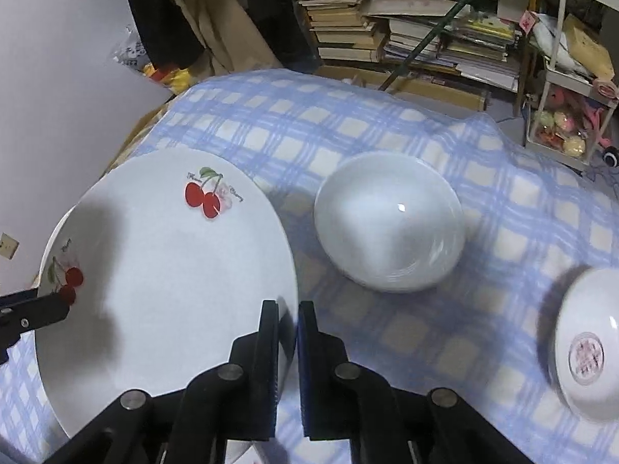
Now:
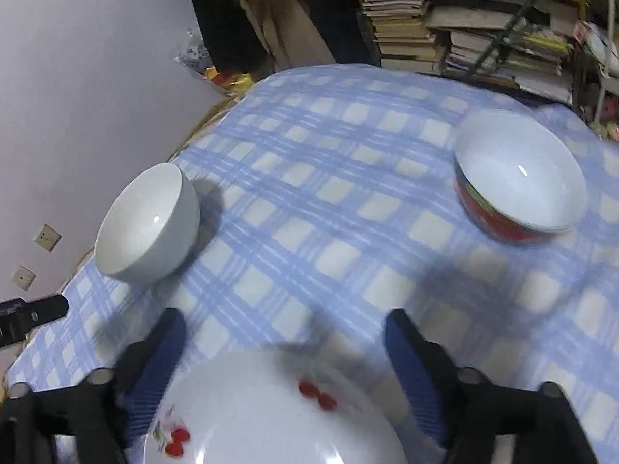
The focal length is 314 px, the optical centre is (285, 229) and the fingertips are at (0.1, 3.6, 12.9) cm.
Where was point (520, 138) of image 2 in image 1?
[401, 178]
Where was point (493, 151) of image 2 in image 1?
[373, 189]
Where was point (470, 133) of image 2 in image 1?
[349, 173]
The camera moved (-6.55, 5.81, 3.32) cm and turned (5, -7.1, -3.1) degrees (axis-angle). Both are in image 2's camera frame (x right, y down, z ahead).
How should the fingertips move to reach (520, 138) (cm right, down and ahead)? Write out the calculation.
Match in image 1: (401, 178)
Lens distortion: too large to triangulate
Depth by eye ~ 19.4 cm
Right of the camera ~ 19.0 cm
Down from the camera ~ -7.4 cm
From the fingertips = (right, down, depth) - fingertips = (19.0, -7.4, 19.4) - (0.1, 3.6, 12.9) = (18.9, -11.0, 6.5) cm
Between the fingers? no
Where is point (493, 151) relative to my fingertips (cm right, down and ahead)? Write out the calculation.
Match in image 1: (373, 189)
Lens distortion: too large to triangulate
Depth by eye ~ 21.2 cm
Right of the camera ~ 17.2 cm
Down from the camera ~ -6.4 cm
From the fingertips = (right, down, depth) - fingertips = (17.2, -6.4, 21.2) - (0.1, 3.6, 12.9) = (17.1, -10.0, 8.3) cm
Between the fingers? no
